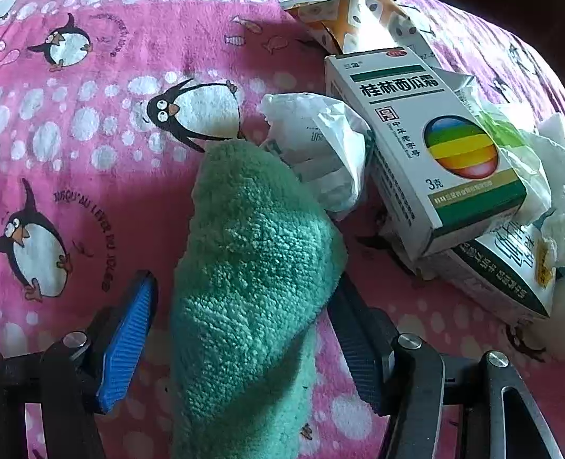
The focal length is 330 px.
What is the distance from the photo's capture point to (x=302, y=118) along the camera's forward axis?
4.38 inches

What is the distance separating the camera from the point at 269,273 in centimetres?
9.9

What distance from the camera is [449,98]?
125mm

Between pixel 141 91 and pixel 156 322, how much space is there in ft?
0.41

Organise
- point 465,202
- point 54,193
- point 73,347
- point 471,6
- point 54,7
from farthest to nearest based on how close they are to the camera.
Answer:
1. point 471,6
2. point 54,7
3. point 54,193
4. point 465,202
5. point 73,347

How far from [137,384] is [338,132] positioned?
5.01 inches

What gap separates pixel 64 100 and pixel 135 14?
0.280 ft

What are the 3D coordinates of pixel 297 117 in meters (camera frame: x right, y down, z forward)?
(0.006, -0.040, 0.112)

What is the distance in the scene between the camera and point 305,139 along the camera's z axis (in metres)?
0.11

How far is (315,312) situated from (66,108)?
167 millimetres

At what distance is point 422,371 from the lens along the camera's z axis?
0.228ft

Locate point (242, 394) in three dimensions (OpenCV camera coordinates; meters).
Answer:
(-0.011, 0.052, 0.092)

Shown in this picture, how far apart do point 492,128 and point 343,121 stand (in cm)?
9.6

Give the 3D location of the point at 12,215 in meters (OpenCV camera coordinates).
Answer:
(-0.134, -0.004, 0.121)

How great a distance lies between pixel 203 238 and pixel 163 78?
0.12 m

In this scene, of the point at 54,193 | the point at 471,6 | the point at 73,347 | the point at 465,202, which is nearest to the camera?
the point at 73,347

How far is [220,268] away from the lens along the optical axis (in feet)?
0.33

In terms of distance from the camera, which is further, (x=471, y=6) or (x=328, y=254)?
(x=471, y=6)

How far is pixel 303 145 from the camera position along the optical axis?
0.363ft

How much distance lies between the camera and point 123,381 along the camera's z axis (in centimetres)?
7.6

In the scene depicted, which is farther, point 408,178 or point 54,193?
point 54,193

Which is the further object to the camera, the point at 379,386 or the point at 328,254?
the point at 328,254

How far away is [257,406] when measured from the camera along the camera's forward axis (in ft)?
0.31
